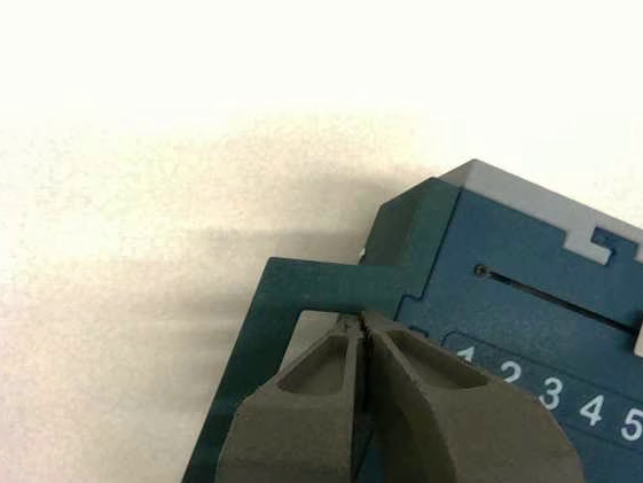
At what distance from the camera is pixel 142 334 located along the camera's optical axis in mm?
234

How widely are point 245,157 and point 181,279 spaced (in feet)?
0.218

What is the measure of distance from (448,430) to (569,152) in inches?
9.09

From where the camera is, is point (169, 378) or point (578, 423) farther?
point (169, 378)

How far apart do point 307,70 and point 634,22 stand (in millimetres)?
185

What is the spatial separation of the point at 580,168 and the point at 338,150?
0.424ft

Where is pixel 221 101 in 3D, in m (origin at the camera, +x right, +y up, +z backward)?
(-0.049, 0.069, -0.247)

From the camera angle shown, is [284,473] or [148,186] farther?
[148,186]

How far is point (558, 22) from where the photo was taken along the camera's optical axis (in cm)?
26.8

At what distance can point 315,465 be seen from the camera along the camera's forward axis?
0.069 meters

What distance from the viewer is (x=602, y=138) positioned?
10.37 inches

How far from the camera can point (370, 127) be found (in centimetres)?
25.2

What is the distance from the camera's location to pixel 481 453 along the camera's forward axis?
2.76 inches

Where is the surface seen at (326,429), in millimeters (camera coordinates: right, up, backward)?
(1, -29, -75)

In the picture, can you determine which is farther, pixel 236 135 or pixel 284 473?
pixel 236 135

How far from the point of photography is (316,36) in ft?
0.834

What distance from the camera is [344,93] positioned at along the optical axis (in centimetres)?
25.2
